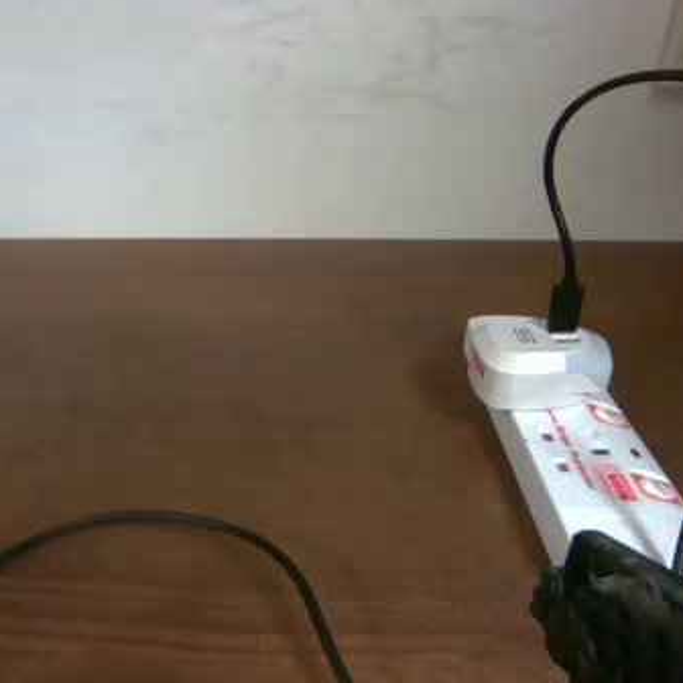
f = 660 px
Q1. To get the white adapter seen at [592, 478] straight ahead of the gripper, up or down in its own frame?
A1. Shift down.

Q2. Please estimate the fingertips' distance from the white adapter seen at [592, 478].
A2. Looks like 27.5 cm.

